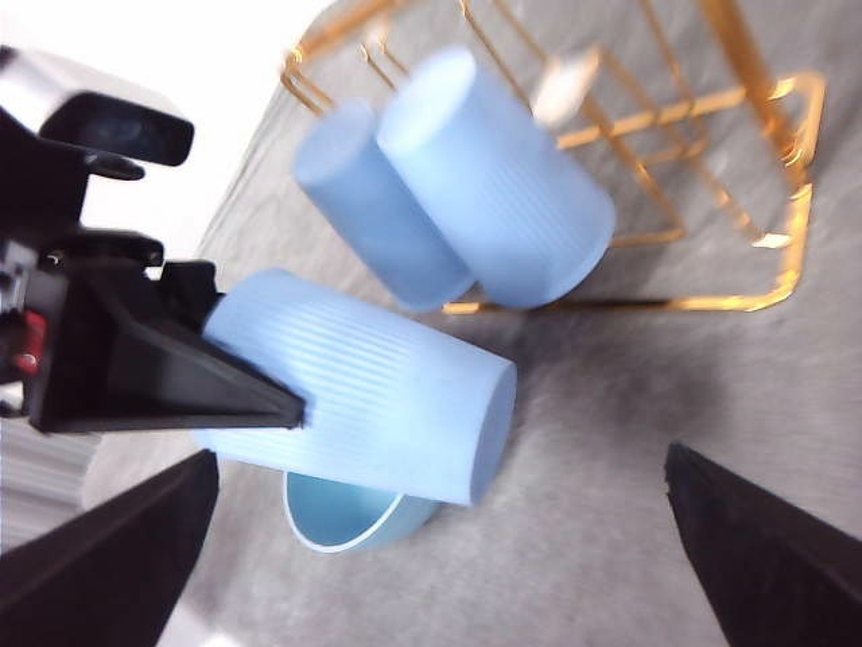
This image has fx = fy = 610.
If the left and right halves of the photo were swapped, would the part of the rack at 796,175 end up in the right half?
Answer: No.
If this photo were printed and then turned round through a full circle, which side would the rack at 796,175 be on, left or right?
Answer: Right.
